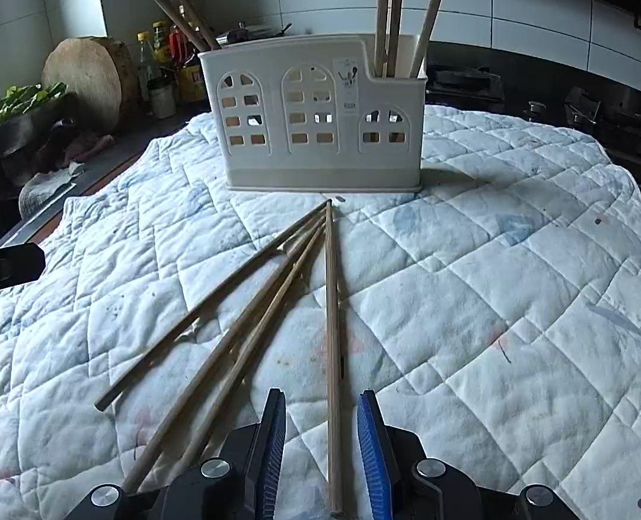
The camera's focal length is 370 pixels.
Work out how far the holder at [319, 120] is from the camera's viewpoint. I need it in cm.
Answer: It's about 29.5 centimeters away.
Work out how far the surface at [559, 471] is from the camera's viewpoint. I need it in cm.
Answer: It's about 11.9 centimeters away.
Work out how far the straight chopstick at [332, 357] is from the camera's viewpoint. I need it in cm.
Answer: It's about 18.0 centimeters away.
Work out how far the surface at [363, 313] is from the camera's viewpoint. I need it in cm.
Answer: It's about 20.8 centimeters away.
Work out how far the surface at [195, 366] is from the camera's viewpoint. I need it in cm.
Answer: It's about 18.5 centimeters away.
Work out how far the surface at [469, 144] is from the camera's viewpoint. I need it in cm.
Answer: It's about 42.6 centimeters away.
